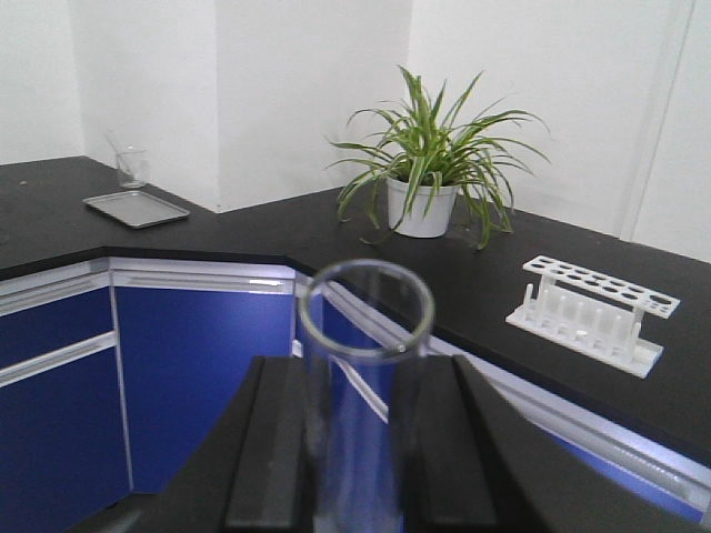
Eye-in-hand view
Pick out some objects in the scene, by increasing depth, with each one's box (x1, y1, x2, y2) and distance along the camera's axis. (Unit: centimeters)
- clear glass beaker: [299, 259, 434, 533]; 9.9 cm
- white test tube rack: [505, 255, 679, 379]; 88.2 cm
- green potted plant: [331, 67, 547, 249]; 115.7 cm
- blue cabinet: [0, 349, 129, 533]; 117.5 cm
- blue cabinet: [116, 286, 293, 492]; 121.0 cm
- gray tray: [83, 191, 189, 229]; 126.5 cm
- clear glass beaker: [117, 147, 149, 189]; 144.0 cm

